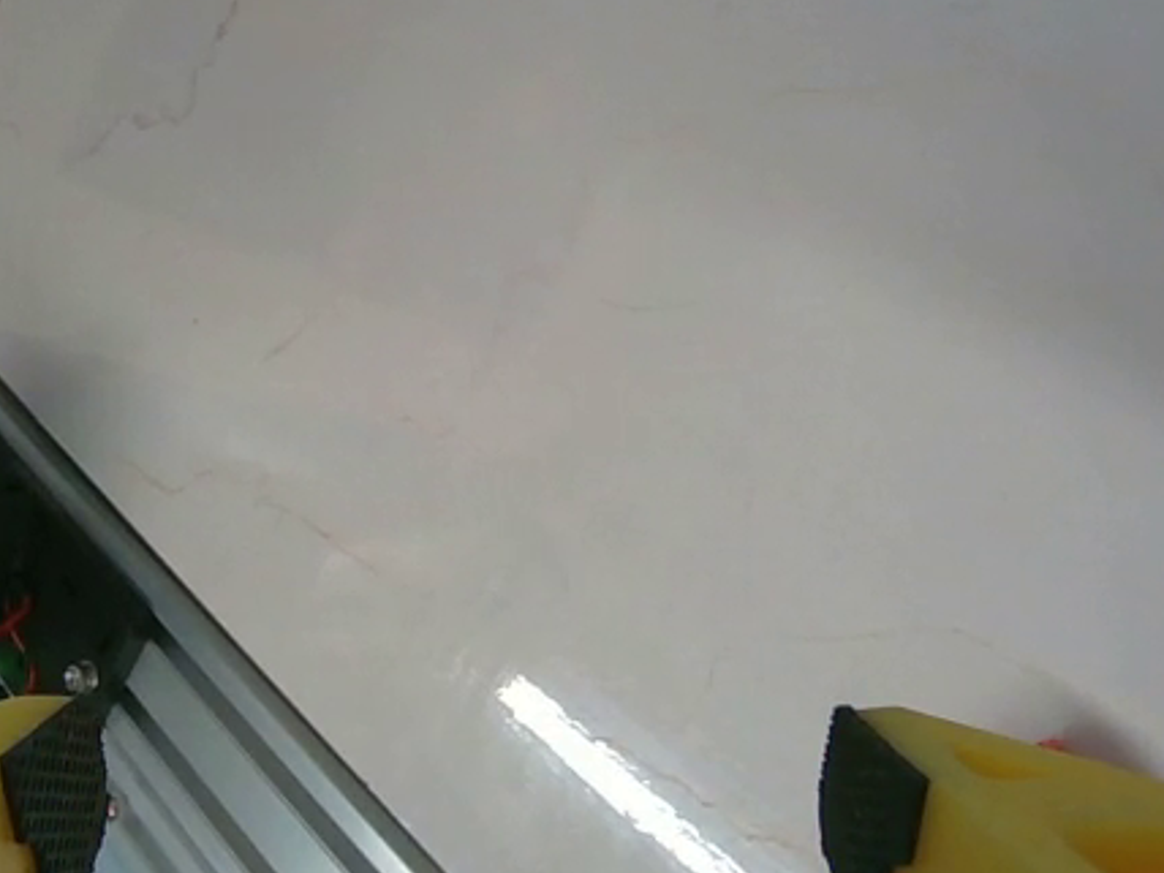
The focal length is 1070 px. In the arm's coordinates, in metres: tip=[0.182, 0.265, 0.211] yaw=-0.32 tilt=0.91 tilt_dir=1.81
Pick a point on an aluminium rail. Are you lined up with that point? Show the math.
Aluminium rail: pixel (216, 730)
Going straight down, the gripper lands at: (934, 697)
Error right in the picture: about -0.245 m
Error up in the picture: about -0.016 m
Picture right, in the arm's axes = (cos(yaw), sin(yaw)) = (cos(-0.32), sin(-0.32)) = (0.949, -0.315)
Picture up, in the arm's axes = (-sin(yaw), cos(yaw)) = (0.315, 0.949)
Move = error right * picture right + error up * picture up = -0.245 * (0.949, -0.315) + (-0.016) * (0.315, 0.949) = (-0.238, 0.062) m
Target = tip + move = (0.182, 0.265) + (-0.238, 0.062) = (-0.056, 0.327) m
Length of the move = sqrt((-0.238)^2 + 0.062^2) = 0.246 m
Lined up (within 0.02 m)? 0.246 >= 0.02, so no
